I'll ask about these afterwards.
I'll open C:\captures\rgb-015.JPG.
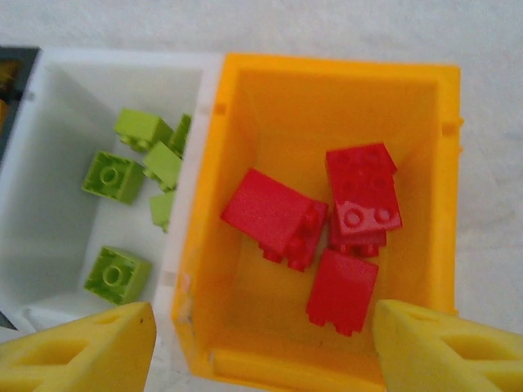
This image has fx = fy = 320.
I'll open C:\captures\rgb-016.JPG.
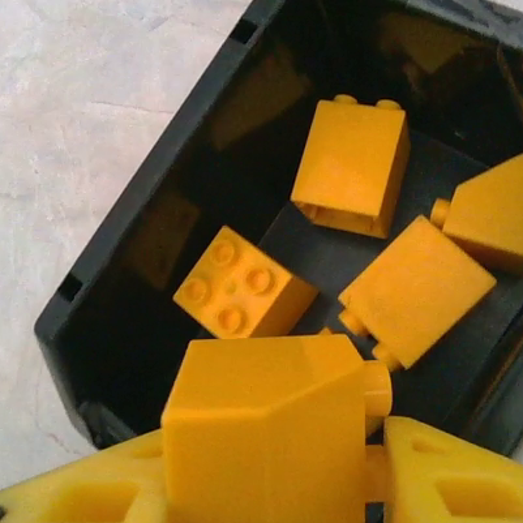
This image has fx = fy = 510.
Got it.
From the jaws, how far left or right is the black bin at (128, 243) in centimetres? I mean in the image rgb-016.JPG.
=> Roughly 4.5 cm left.
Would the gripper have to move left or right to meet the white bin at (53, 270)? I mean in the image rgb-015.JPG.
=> Looks like left.
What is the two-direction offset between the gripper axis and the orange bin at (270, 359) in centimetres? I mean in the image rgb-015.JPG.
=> Go 0.5 cm right and 8.0 cm down.
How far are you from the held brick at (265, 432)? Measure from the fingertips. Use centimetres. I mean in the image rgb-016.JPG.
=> Around 3.0 cm, I'd say.
